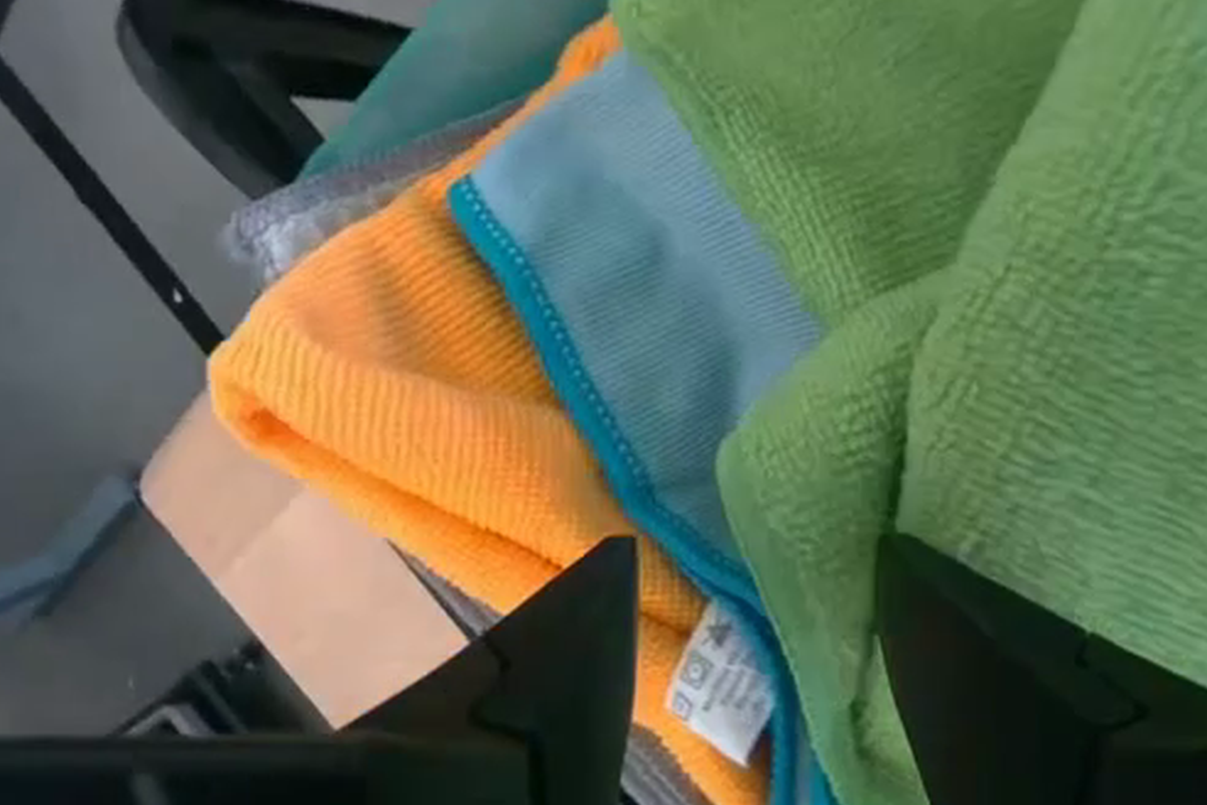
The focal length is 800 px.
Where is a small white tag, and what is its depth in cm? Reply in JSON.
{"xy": [722, 698], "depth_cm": 13.9}
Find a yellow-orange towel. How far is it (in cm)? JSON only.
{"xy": [383, 393], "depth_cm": 12.8}
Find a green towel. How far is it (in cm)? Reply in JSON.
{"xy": [1141, 403], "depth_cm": 9.8}
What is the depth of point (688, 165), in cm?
14.2
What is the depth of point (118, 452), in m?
1.638
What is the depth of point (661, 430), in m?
0.148
